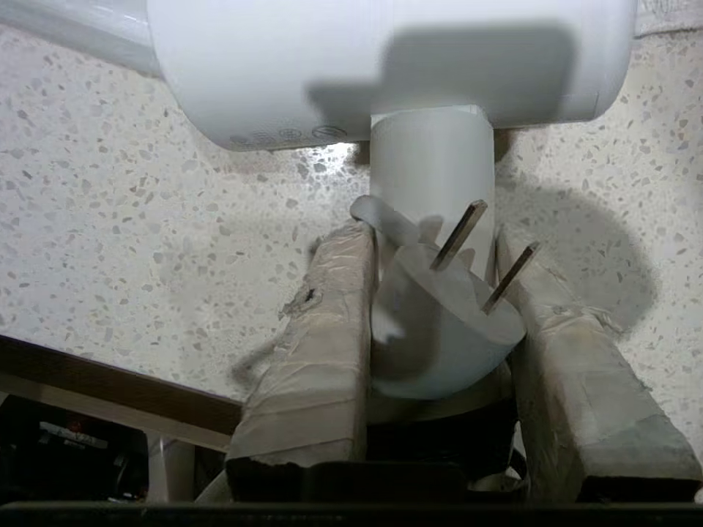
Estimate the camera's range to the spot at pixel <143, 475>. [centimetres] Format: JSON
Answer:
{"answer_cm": 92.3}
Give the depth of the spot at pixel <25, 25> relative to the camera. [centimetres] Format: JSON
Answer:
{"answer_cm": 19.6}
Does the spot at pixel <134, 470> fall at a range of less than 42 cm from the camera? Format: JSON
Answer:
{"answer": false}
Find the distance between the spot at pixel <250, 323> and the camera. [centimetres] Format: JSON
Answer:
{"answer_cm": 21.9}
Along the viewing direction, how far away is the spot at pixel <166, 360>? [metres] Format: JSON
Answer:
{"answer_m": 0.223}
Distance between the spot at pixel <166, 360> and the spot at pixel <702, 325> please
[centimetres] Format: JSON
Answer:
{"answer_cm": 24.7}
